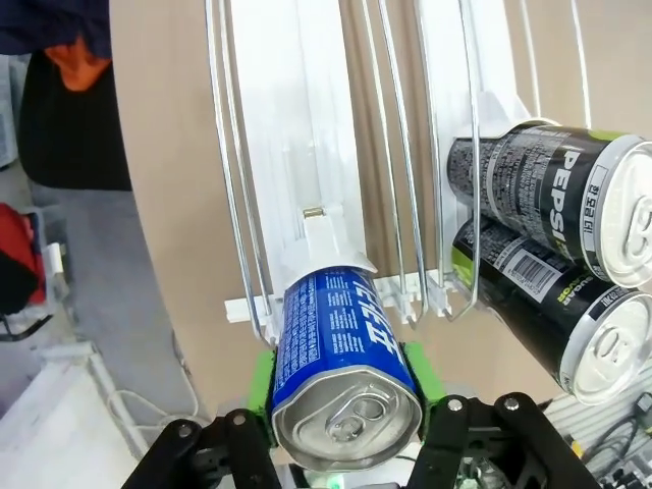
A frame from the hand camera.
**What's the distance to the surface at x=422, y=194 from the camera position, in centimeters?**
Roughly 23.5 centimeters.

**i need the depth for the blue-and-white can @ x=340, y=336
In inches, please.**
Roughly 4.9 inches.

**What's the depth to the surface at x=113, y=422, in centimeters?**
Roughly 130.6 centimeters.

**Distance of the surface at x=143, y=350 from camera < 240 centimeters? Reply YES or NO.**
YES.

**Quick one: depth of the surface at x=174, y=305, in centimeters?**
Roughly 24.9 centimeters.

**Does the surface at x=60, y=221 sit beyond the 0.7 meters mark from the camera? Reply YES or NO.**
YES.

